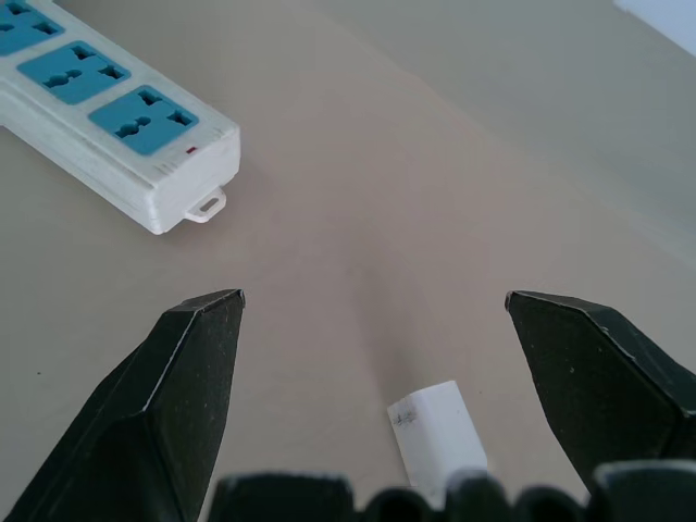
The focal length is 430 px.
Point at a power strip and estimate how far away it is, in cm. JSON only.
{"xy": [156, 151], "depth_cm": 18.4}
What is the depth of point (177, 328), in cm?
7.1
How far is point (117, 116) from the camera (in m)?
0.188
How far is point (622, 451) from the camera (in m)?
0.066
